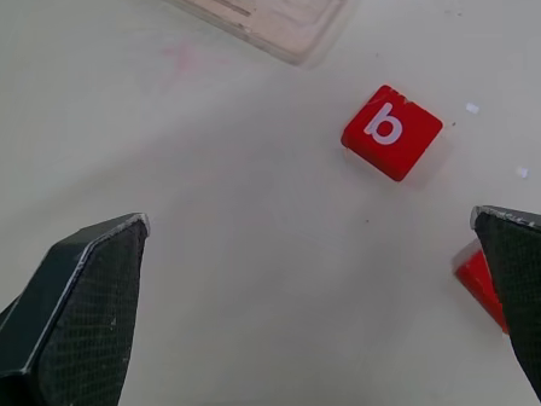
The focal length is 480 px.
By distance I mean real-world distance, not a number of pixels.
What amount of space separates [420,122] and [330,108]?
38mm

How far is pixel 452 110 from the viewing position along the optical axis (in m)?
0.20

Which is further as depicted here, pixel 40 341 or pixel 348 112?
pixel 348 112

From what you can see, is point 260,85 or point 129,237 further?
point 260,85

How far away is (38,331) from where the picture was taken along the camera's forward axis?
0.195 ft

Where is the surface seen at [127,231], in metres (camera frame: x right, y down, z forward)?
(-0.027, 0.005, 0.090)

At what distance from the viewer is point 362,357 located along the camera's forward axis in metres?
0.16

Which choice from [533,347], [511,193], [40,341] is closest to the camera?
[40,341]

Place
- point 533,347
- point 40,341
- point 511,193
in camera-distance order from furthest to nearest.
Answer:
point 511,193
point 533,347
point 40,341

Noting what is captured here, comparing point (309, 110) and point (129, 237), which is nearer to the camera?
point (129, 237)

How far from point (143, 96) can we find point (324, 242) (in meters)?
0.10

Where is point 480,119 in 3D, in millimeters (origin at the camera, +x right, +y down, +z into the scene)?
(89, -36, 202)

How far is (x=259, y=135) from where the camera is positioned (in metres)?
0.20

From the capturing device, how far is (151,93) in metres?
0.20

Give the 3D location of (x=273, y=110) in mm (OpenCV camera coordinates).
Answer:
(1, -39, 200)

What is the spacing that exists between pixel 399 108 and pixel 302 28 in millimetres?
59

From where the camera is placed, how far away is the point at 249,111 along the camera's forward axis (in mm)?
199

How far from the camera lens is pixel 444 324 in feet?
0.55

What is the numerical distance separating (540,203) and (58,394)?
18.7 centimetres

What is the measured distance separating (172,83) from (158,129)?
0.078 feet

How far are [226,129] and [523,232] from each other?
0.13m

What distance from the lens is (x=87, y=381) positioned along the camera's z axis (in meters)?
0.07

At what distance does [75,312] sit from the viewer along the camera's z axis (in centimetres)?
6.5
